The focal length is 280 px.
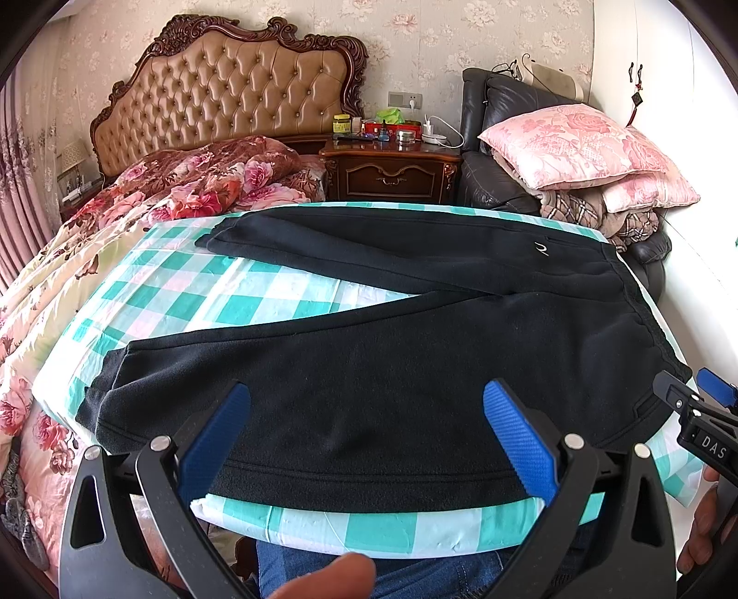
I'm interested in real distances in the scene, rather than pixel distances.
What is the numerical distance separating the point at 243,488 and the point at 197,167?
4.377ft

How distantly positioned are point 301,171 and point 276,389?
1.11 m

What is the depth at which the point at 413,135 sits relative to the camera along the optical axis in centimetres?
109.6

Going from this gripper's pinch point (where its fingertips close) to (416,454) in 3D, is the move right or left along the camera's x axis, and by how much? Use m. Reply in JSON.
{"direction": "right", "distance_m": 0.043}

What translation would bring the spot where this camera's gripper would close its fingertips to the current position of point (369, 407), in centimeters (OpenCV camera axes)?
(0.3, 6.4, 12.6)

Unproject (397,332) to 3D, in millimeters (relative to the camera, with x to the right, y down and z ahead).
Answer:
(35, 34, 323)

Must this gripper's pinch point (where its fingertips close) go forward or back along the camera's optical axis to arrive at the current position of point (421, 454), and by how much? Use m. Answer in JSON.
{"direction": "forward", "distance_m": 0.089}

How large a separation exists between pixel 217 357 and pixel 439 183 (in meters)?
1.10

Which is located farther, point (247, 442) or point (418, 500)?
point (247, 442)

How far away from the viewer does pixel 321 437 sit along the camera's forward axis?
0.767 ft

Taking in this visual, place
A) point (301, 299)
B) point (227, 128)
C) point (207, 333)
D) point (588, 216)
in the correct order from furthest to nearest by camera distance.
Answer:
point (227, 128), point (588, 216), point (301, 299), point (207, 333)

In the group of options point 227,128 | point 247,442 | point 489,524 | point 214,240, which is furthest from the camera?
point 227,128

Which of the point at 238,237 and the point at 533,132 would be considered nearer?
the point at 238,237

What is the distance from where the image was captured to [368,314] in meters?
0.34

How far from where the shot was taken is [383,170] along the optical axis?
1.07 meters

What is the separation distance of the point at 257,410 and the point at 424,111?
1.53 meters

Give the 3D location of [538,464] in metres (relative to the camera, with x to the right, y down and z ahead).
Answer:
(0.052, 0.049, 0.064)

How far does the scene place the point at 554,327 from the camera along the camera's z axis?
0.30 metres

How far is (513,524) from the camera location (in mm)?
166

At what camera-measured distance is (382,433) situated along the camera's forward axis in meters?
0.24

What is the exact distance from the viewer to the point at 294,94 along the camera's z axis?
112.8 cm

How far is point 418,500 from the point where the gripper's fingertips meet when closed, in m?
0.15

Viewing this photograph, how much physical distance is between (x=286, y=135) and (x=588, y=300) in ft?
4.96

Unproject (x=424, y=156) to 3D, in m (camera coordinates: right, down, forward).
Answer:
(0.232, -0.592, 1.031)

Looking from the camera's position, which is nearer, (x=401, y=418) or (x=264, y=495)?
(x=264, y=495)

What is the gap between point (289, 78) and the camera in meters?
1.06

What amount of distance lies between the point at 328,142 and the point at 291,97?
389 millimetres
